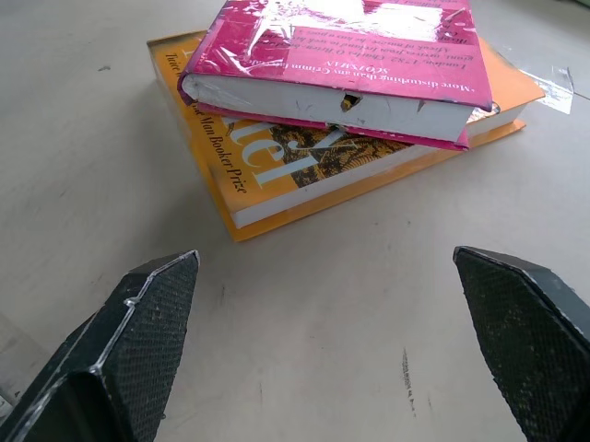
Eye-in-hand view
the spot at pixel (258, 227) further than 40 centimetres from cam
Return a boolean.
false

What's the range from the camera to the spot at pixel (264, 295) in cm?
19.3

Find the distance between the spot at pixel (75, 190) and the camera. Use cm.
21.6

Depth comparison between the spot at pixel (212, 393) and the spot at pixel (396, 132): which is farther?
spot at pixel (396, 132)

